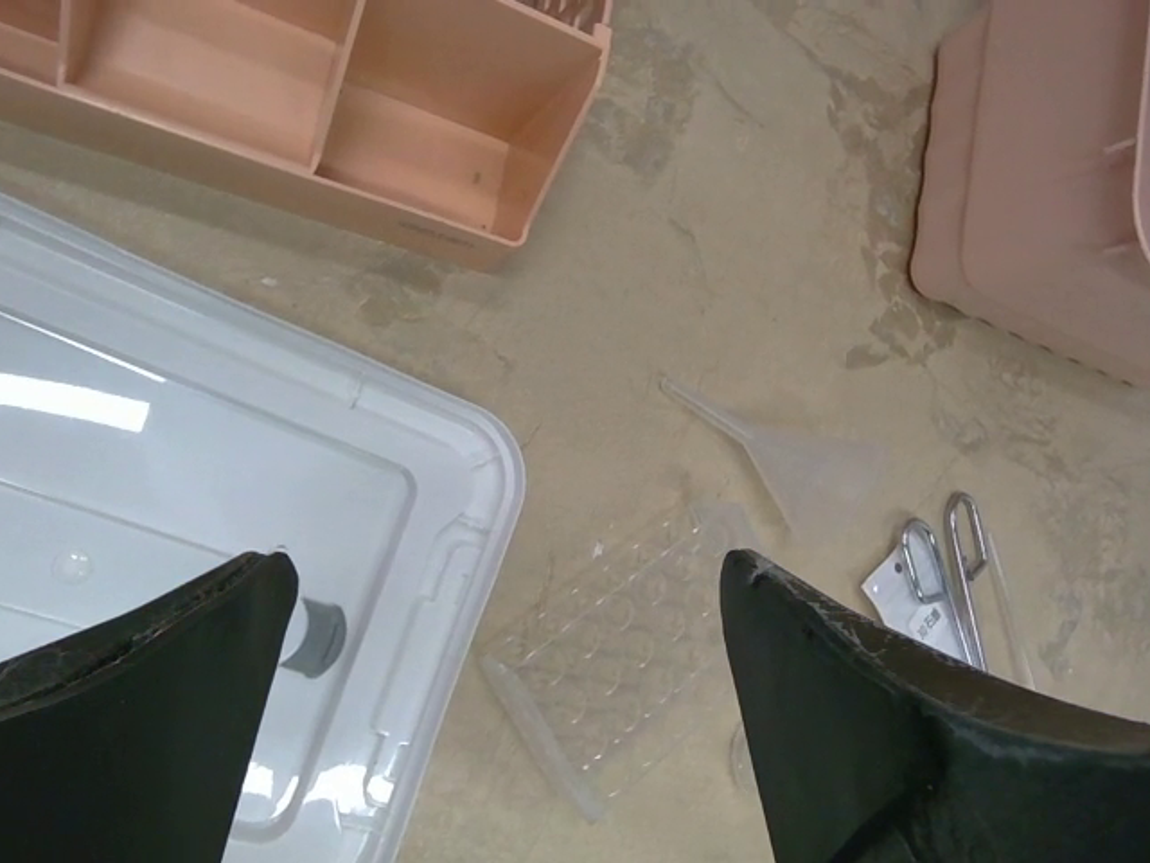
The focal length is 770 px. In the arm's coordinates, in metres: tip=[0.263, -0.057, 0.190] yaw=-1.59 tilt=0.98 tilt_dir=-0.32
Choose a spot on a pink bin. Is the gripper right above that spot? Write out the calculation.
Pink bin: pixel (1114, 99)
Where the gripper would land: (338, 536)
Error right in the picture ≈ 0.300 m
Error up in the picture ≈ 0.188 m
Picture right, in the arm's axes = (cos(yaw), sin(yaw)) = (cos(-1.59), sin(-1.59)) = (-0.019, -1.000)
Picture up, in the arm's axes = (-sin(yaw), cos(yaw)) = (1.000, -0.019)
Move = error right · picture right + error up · picture up = 0.300 · (-0.019, -1.000) + 0.188 · (1.000, -0.019) = (0.182, -0.304) m
Target = tip + move = (0.263, -0.057) + (0.182, -0.304) = (0.445, -0.361) m
Distance to move = √(0.182² + (-0.304)²) = 0.354 m
Lined up (within 0.02 m)? 0.354 ≥ 0.02, so no
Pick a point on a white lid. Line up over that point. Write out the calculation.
White lid: pixel (61, 430)
Where the gripper would land: (338, 536)
Error right in the picture ≈ -0.098 m
Error up in the picture ≈ 0.037 m
Picture right, in the arm's axes = (cos(yaw), sin(yaw)) = (cos(-1.59), sin(-1.59)) = (-0.019, -1.000)
Picture up, in the arm's axes = (-sin(yaw), cos(yaw)) = (1.000, -0.019)
Move = error right · picture right + error up · picture up = -0.098 · (-0.019, -1.000) + 0.037 · (1.000, -0.019) = (0.039, 0.097) m
Target = tip + move = (0.263, -0.057) + (0.039, 0.097) = (0.302, 0.040) m
Distance to move = √(0.039² + 0.097²) = 0.105 m
Lined up to begin with (within 0.02 m)? 0.105 ≥ 0.02, so no
